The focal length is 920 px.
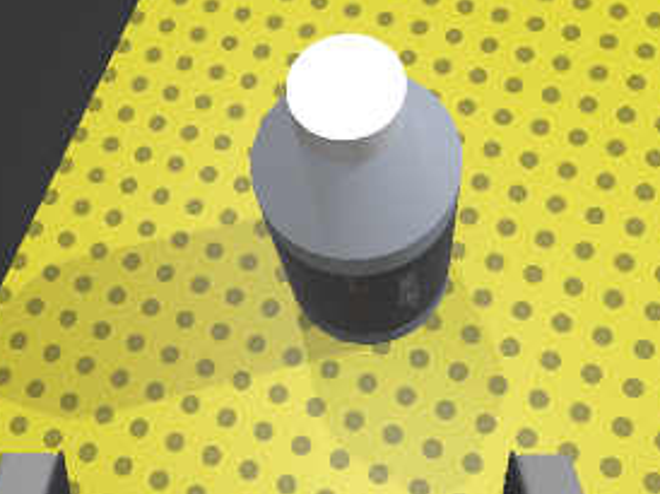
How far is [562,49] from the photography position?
0.39m

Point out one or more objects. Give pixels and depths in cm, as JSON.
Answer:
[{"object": "bottle", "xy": [360, 189], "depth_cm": 24.6}]

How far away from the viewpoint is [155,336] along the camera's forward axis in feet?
1.17

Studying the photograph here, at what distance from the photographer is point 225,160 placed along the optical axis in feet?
1.25

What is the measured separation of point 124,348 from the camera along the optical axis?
357 millimetres

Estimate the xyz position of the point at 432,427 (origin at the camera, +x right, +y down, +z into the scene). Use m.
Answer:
(0.037, 0.066, 0.336)

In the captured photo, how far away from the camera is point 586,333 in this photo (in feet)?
1.13

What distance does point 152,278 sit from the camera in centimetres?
36.6

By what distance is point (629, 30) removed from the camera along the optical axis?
0.39 m

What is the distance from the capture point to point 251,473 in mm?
336
